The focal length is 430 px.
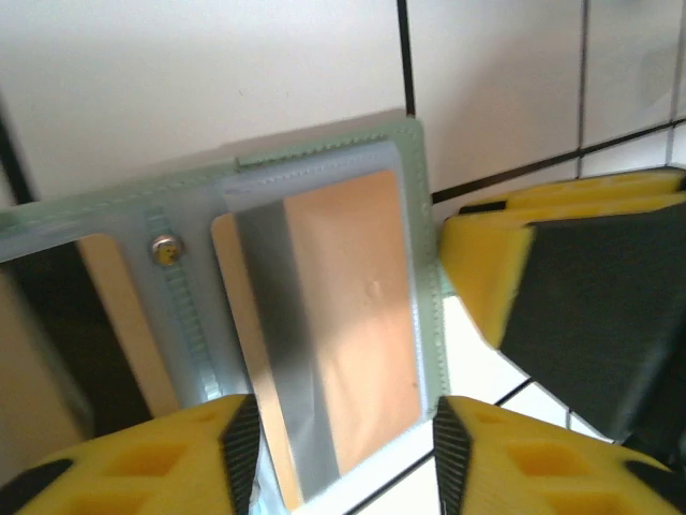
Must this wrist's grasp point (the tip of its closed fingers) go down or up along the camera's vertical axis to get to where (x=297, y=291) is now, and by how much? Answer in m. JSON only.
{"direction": "up", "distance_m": 0.026}

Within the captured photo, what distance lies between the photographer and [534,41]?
0.153 m

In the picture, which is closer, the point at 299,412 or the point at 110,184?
the point at 110,184

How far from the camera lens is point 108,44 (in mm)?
80

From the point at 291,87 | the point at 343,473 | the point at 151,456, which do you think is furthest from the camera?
the point at 343,473

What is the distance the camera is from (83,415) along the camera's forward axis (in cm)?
9.0

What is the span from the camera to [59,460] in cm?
6.4

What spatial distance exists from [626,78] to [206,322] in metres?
0.217

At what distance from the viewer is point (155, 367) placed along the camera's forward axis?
0.096m

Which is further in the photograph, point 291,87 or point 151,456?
point 291,87

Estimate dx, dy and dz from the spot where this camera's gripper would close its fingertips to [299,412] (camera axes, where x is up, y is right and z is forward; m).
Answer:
(-0.008, -0.013, 0.024)

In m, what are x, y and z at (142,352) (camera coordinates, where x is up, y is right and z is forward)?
(-0.021, -0.044, 0.094)

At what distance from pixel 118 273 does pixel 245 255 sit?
1.07 inches

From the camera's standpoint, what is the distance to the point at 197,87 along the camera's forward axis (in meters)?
0.091

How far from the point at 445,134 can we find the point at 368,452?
0.105m

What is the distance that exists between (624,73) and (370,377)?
18.5cm

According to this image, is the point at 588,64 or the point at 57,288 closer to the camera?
the point at 57,288

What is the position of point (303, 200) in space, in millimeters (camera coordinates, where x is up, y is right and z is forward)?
(15, -9, 107)

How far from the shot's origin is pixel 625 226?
8.8cm

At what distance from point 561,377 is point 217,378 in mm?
85

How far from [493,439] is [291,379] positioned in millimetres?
59

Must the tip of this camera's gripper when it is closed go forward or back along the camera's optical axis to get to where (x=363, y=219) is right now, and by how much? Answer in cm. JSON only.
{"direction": "forward", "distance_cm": 2.4}

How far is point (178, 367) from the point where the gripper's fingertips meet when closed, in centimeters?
4.1

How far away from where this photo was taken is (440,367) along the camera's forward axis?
151 millimetres

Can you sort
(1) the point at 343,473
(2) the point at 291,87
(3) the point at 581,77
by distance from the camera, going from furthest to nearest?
(3) the point at 581,77 → (1) the point at 343,473 → (2) the point at 291,87

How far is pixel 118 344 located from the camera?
91 mm

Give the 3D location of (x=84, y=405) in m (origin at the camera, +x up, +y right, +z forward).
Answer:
(-0.031, -0.055, 0.090)
